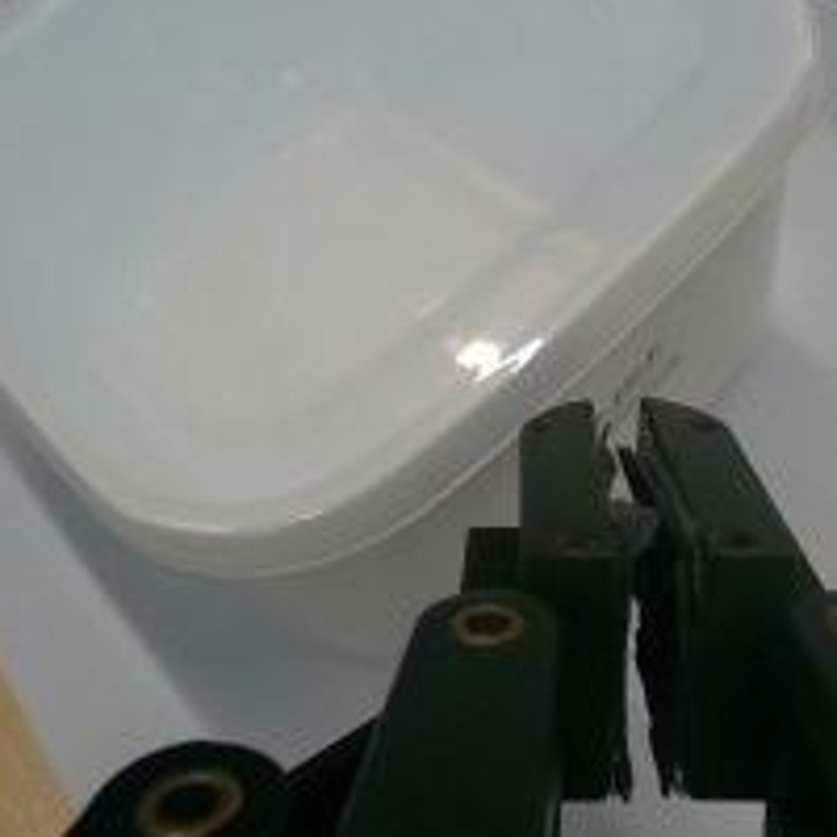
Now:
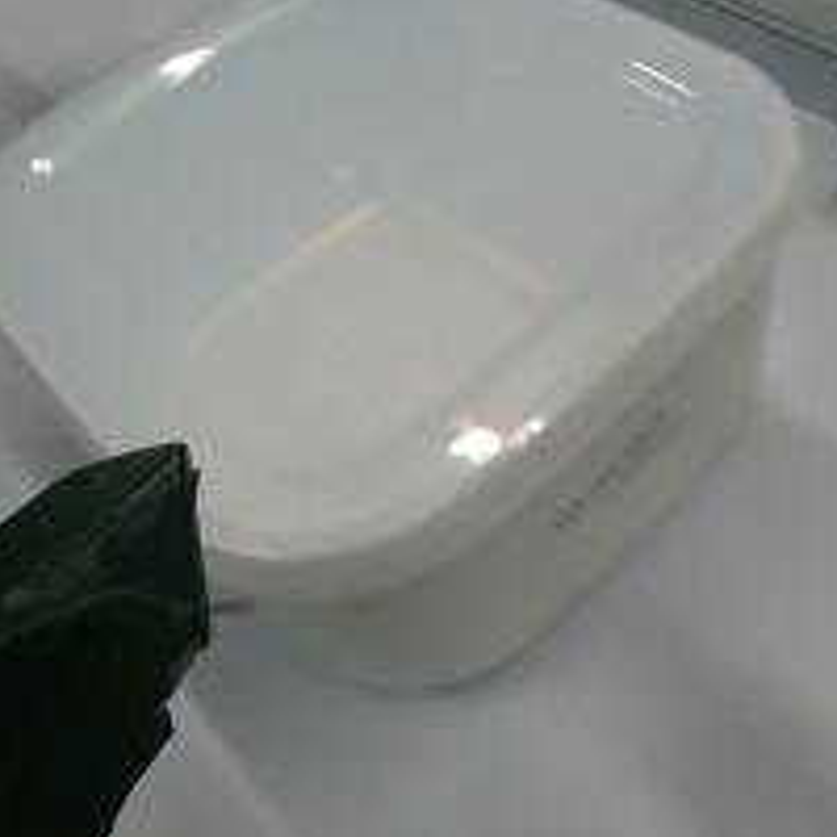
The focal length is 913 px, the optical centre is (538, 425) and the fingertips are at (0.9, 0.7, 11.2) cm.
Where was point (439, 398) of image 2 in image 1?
[405, 347]
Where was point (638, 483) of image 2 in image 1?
[628, 428]
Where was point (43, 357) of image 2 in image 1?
out of view
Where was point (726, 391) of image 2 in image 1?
[728, 322]
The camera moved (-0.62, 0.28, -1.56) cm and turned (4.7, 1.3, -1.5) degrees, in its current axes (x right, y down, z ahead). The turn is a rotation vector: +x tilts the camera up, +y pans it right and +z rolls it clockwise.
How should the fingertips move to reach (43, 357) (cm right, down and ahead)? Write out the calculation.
In image 1: out of view, so can't triangulate
Estimated depth ≈ 14.0 cm
Right of the camera = (x − centre x) × depth ÷ focal length = (43 − 538) × 14.0 ÷ 913 = -7.6 cm
Down from the camera = (y − centre y) × depth ÷ focal length = (357 − 425) × 14.0 ÷ 913 = -1.0 cm
From the fingertips = (right, down, depth) − fingertips = (-7.6, -1.0, 14.0) − (0.9, 0.7, 11.2) = (-8.5, -1.7, 2.8) cm
Between the fingers? no
